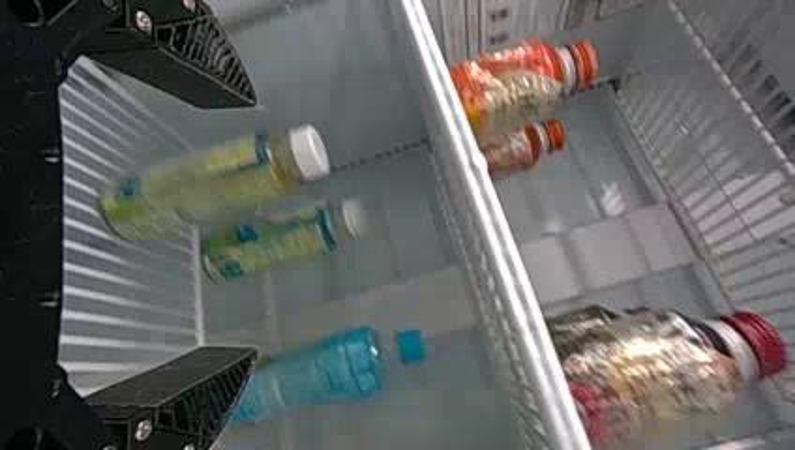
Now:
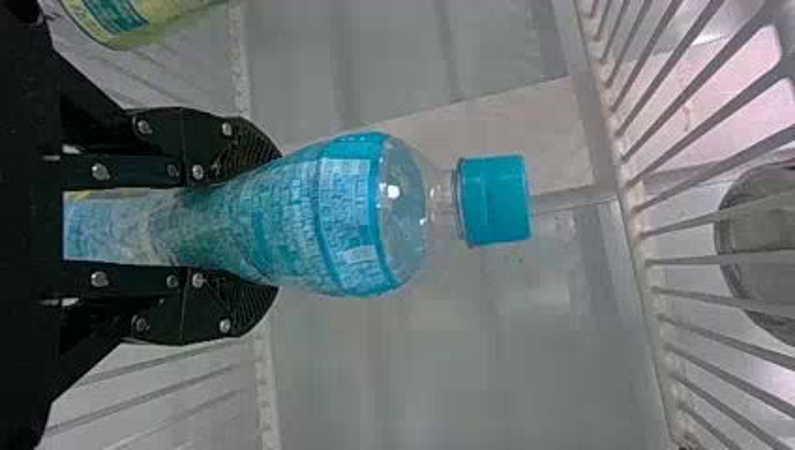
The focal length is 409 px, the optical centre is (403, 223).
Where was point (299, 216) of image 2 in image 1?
[343, 368]
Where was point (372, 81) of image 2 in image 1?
[346, 268]
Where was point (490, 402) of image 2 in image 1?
out of view
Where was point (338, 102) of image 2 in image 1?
[325, 282]
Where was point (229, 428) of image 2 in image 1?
out of view
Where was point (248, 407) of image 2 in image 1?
out of view
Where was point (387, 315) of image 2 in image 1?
[366, 417]
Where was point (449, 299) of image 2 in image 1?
[403, 401]
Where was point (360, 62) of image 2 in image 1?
[338, 257]
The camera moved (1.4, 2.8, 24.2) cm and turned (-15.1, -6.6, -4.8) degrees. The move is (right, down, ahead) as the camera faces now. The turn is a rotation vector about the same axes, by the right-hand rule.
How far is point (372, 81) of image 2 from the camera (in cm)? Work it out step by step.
Match in image 1: (346, 268)
Lens distortion: small
Without the rotation = (346, 268) rotated by (15.1, 6.6, 4.8) degrees = (394, 157)
Disparity in y = 157 - 81 = 76 px
Pixels from centre = 157 - 223 = -66 px
Depth = (focal length * move down - pixels from centre * move ahead) / disparity = (409 * 2.8 - (-66) * 24.2) / 76 = (1145.2 - (-1597.2)) / 76 = 2742.4 / 76 = 36.1 cm
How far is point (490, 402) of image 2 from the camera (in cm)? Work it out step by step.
Match in image 1: out of view, so can't triangulate
Depth by eye ≈ 30.7 cm
